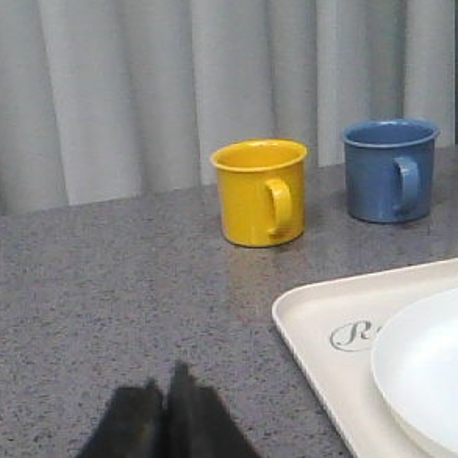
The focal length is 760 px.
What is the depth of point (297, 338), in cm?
47.9
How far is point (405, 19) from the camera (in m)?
0.767
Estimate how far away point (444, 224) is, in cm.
62.6
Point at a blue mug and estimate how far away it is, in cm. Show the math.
Pixel: (388, 152)
Endpoints: (346, 171), (432, 171)
Apparent span = 432 - 346 = 86 px
True span: about 6.8 cm
Depth = focal length * true span / apparent span = 760 * 6.8 / 86 = 60.1 cm
